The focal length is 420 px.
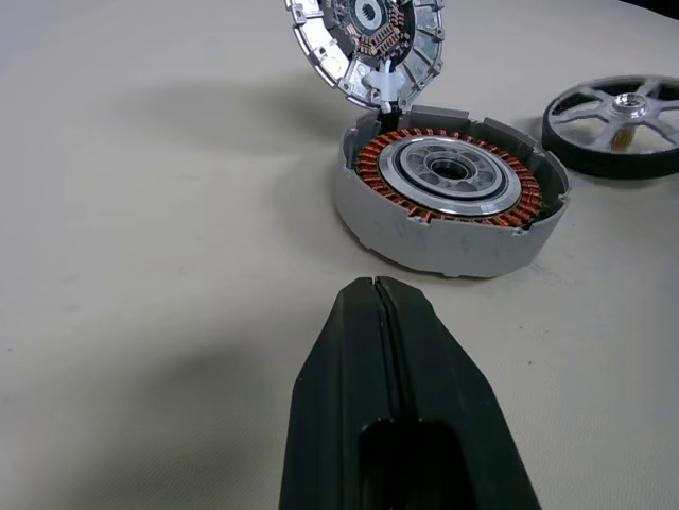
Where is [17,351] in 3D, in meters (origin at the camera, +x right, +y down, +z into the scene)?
(-0.093, 0.027, 0.119)

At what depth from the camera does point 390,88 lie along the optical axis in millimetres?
196

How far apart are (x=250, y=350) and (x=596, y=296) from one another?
132mm

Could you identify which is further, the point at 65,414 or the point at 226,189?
the point at 226,189

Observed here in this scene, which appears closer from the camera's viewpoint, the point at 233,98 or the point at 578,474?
the point at 578,474

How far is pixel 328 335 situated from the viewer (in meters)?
0.076

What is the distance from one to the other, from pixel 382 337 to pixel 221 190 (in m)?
0.133

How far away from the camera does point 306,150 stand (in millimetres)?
214

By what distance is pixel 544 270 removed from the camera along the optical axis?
170 mm

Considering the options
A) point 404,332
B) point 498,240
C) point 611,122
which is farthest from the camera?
point 611,122

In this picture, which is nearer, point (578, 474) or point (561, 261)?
point (578, 474)

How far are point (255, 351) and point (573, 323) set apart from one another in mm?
112

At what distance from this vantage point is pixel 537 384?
130 mm

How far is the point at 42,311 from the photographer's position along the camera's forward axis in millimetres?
129

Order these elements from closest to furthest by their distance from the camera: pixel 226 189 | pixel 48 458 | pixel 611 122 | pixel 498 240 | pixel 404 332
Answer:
pixel 404 332 → pixel 48 458 → pixel 498 240 → pixel 226 189 → pixel 611 122

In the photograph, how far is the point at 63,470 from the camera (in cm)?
9.8

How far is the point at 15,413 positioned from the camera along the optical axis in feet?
0.349

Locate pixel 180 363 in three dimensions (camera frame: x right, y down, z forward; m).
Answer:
(-0.046, 0.030, 0.120)

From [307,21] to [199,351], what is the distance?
14.5cm

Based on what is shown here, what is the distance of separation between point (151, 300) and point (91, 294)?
0.78 inches

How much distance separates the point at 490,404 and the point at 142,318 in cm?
10.9

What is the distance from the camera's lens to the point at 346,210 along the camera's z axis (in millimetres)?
168

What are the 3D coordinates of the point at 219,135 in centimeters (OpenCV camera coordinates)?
(-6.2, -6.3, 21.3)
